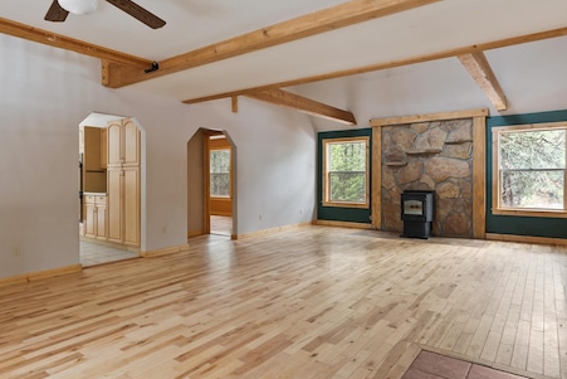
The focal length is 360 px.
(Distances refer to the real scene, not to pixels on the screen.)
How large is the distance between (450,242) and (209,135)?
17.2 ft

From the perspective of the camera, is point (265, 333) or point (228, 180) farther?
point (228, 180)

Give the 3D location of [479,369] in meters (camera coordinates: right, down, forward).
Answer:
(1.22, 1.12, 2.39)

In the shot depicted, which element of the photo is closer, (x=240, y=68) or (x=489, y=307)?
(x=489, y=307)

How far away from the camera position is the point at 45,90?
4.11 metres

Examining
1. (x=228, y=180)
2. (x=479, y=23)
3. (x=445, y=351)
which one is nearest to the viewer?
(x=445, y=351)

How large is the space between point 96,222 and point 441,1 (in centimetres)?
629

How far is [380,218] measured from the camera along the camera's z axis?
849cm

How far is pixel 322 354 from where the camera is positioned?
2499 millimetres

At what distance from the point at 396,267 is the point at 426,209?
279 cm

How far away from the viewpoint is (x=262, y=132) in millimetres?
7649

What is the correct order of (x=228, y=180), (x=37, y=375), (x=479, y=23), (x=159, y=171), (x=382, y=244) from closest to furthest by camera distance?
1. (x=37, y=375)
2. (x=479, y=23)
3. (x=159, y=171)
4. (x=382, y=244)
5. (x=228, y=180)

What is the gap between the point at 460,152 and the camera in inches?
297

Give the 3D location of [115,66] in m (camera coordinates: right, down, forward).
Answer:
(-2.29, -1.67, 4.71)

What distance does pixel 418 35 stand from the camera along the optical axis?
3.35 metres

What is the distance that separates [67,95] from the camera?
4.32 m

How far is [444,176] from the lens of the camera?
25.4ft

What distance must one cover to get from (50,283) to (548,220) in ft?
26.2

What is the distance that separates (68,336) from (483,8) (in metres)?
3.99

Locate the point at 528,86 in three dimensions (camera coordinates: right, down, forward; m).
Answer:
(4.16, -1.77, 6.47)

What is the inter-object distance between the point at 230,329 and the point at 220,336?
15cm

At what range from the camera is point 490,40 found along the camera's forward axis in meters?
3.57

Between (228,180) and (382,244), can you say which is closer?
(382,244)
